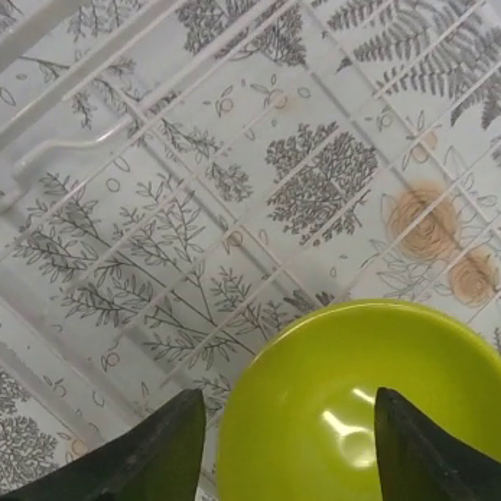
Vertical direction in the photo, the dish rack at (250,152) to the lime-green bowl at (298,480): down.
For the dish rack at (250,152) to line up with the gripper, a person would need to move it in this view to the right.
